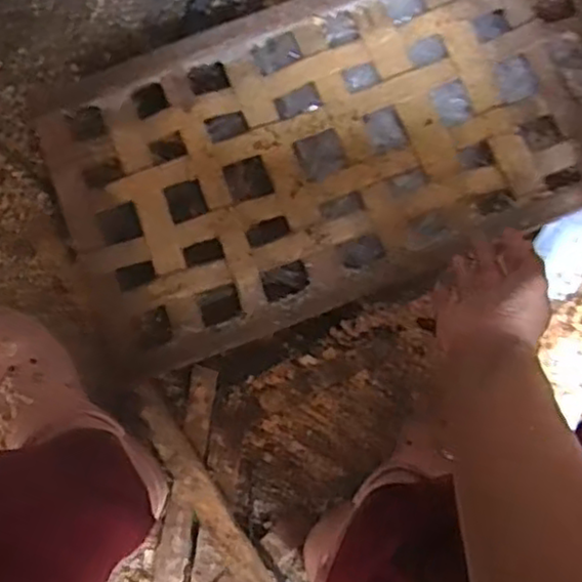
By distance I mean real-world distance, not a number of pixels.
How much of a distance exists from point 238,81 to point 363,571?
0.502 meters

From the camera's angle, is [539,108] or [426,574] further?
[539,108]

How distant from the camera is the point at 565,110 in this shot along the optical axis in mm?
759

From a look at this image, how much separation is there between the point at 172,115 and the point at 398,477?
43.5 cm

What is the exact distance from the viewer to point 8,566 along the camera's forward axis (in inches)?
18.49

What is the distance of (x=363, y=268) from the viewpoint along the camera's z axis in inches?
28.88

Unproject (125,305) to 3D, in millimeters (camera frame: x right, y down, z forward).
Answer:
(-171, 15, 727)

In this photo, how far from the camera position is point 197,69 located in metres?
0.787

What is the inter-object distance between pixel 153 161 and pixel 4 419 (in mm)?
308

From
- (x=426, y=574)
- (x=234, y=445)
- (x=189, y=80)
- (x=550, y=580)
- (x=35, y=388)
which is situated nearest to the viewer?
(x=550, y=580)

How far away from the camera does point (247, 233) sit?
0.737 meters

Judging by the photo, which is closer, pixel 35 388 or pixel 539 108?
pixel 35 388

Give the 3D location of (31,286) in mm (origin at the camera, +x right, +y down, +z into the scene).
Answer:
(-277, -5, 745)

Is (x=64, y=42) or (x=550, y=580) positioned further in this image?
(x=64, y=42)

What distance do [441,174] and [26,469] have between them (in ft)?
1.589

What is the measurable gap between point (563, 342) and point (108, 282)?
0.476 metres

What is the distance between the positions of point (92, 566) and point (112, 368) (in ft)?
0.791

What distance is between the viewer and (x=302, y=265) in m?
0.730

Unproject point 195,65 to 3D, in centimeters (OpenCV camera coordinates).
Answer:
(-10.4, -24.6, 76.4)

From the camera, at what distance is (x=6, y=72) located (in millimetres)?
809

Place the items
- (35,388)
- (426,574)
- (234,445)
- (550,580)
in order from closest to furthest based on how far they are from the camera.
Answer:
1. (550,580)
2. (426,574)
3. (35,388)
4. (234,445)

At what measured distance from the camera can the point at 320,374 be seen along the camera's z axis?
731 millimetres

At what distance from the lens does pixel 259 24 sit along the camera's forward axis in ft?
2.527
